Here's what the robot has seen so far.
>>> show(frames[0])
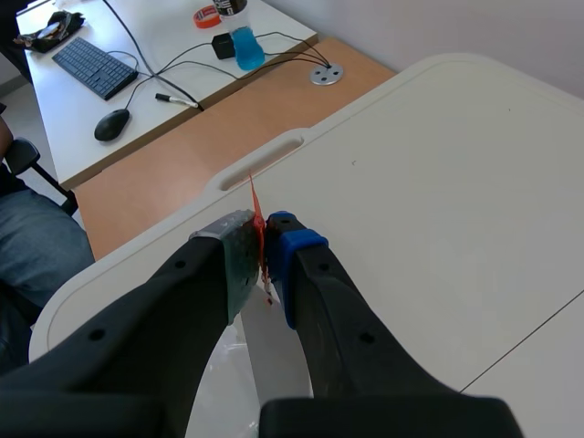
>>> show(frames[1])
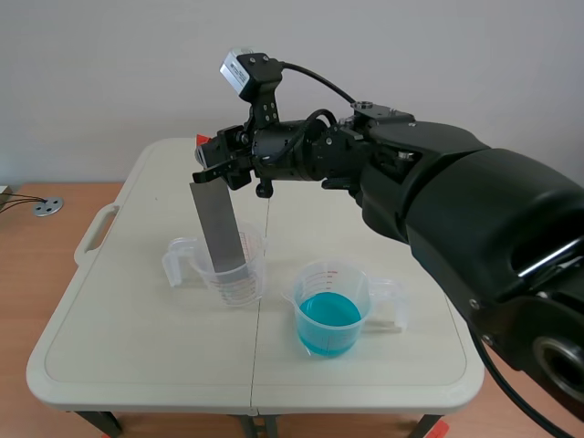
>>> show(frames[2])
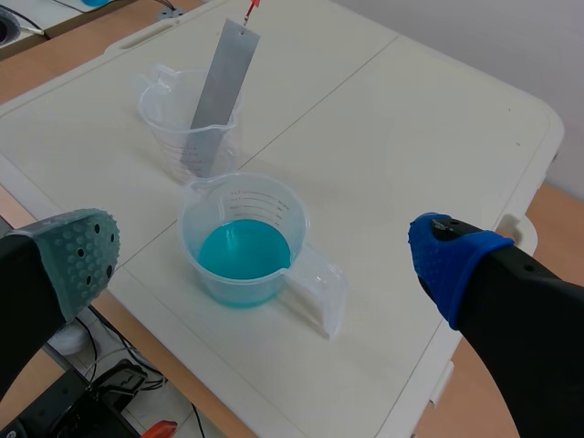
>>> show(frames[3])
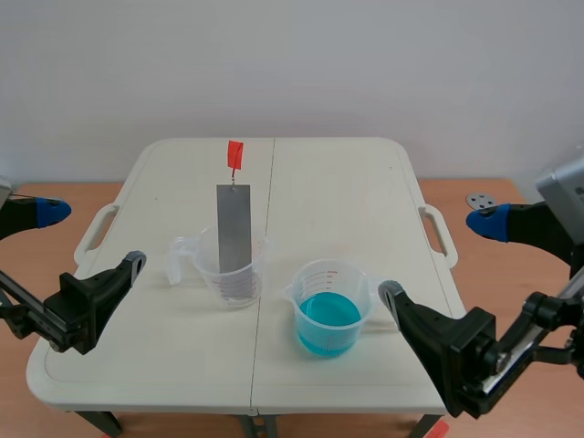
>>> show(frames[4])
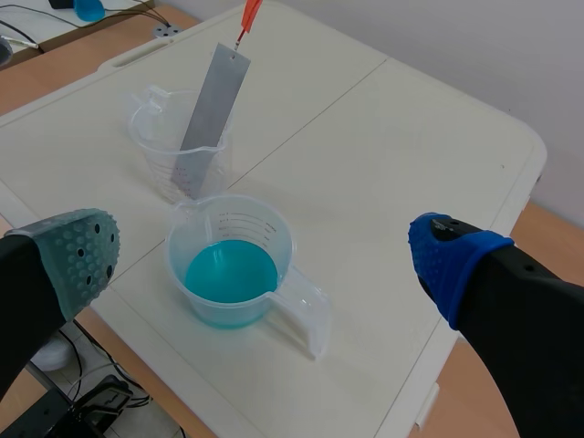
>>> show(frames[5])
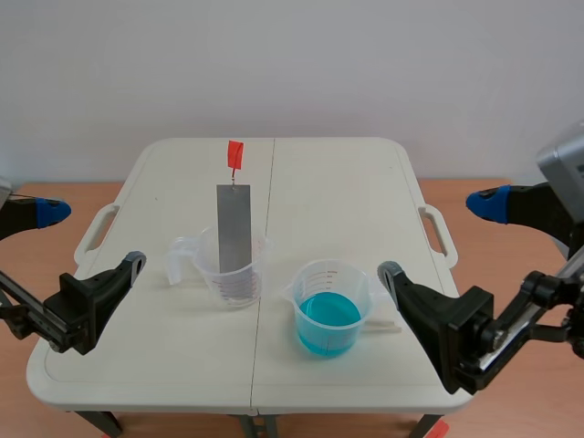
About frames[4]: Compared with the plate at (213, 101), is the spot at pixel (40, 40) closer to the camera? No
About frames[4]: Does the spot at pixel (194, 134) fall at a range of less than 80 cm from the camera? Yes
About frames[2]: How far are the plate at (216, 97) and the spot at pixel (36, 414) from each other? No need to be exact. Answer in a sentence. The actual distance between the plate at (216, 97) and the spot at pixel (36, 414) is close to 42 cm.
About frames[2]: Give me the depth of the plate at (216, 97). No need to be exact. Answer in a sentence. The camera's distance to the plate at (216, 97) comes out to 34 cm.
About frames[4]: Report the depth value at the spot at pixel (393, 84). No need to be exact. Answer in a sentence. In camera coordinates, the spot at pixel (393, 84) has a depth of 53 cm.
